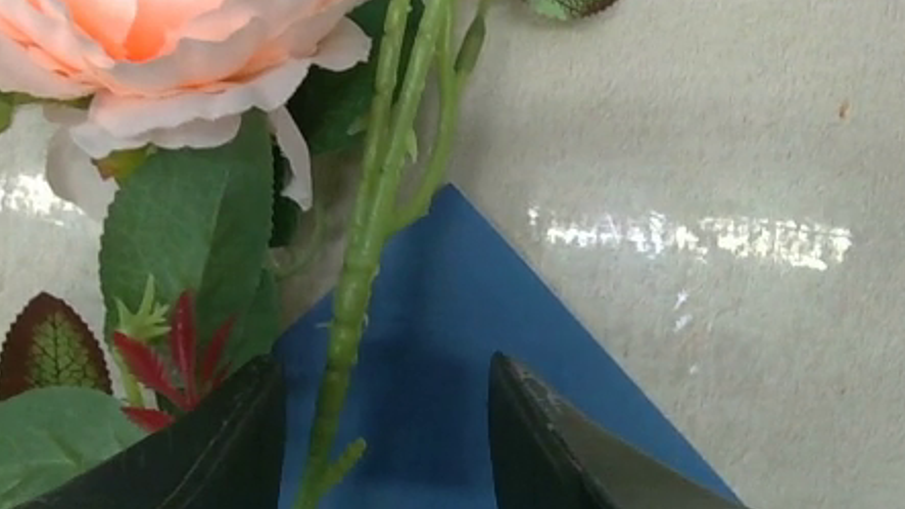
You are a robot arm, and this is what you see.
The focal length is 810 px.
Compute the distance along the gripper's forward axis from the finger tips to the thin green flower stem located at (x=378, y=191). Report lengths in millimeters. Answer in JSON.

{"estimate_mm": 27}

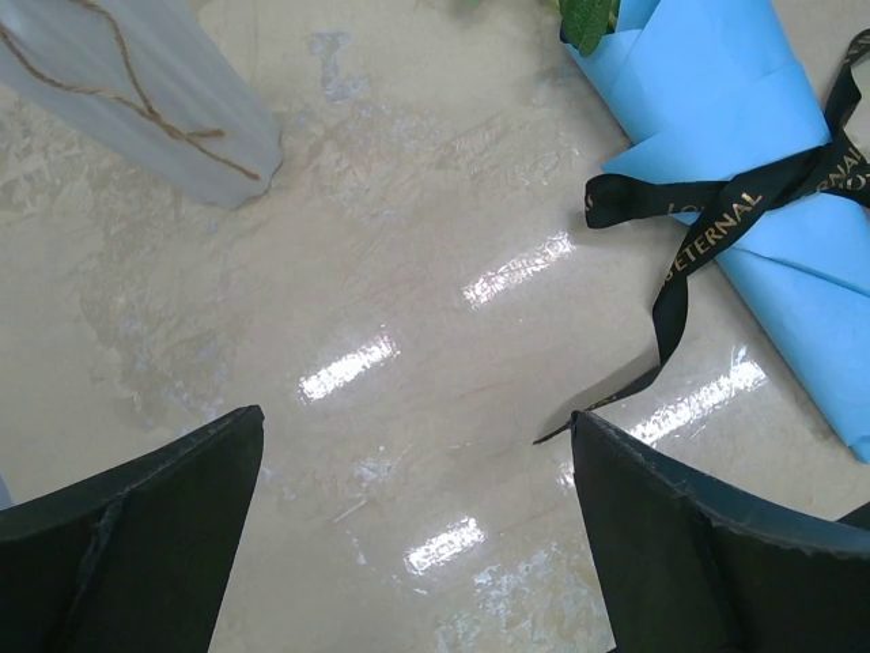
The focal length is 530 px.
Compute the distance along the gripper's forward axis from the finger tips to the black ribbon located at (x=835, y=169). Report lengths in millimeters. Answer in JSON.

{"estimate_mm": 175}

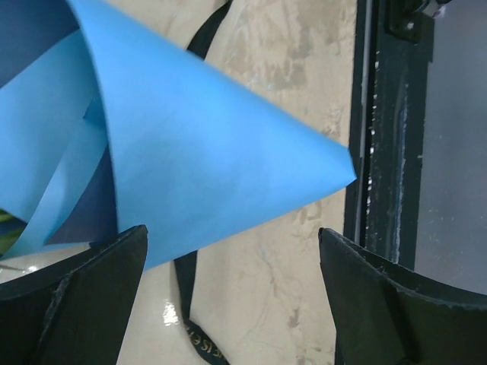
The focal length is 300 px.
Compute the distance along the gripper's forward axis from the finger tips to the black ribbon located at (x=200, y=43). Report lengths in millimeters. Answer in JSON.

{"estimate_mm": 194}

